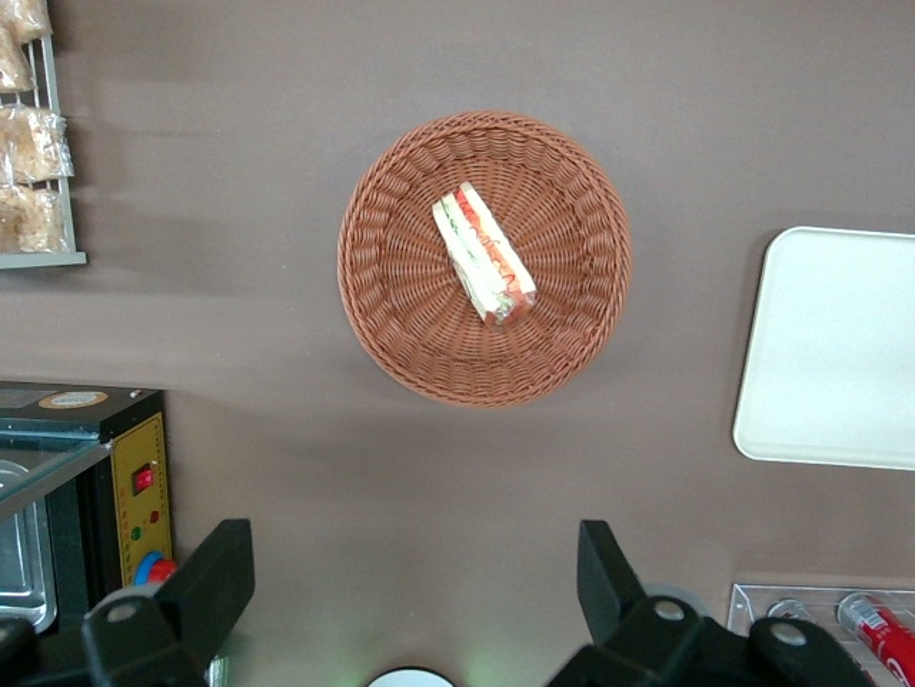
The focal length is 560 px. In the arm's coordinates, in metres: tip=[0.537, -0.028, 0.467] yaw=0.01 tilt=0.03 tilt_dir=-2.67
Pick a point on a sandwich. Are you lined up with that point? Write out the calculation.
Sandwich: pixel (485, 256)
Where the gripper would land: (458, 324)
Error right in the picture ~ 0.028 m
Error up in the picture ~ 0.074 m
Picture right, in the arm's axes = (cos(yaw), sin(yaw)) = (cos(0.01), sin(0.01)) = (1.000, 0.010)
Picture up, in the arm's axes = (-sin(yaw), cos(yaw)) = (-0.010, 1.000)
Move = error right * picture right + error up * picture up = 0.028 * (1.000, 0.010) + 0.074 * (-0.010, 1.000) = (0.027, 0.074) m
New position = tip + move = (0.537, -0.028) + (0.027, 0.074) = (0.564, 0.046) m
Length of the move = sqrt(0.027**2 + 0.074**2) = 0.079 m
Lined up (within 0.02 m)? 0.079 >= 0.02, so no
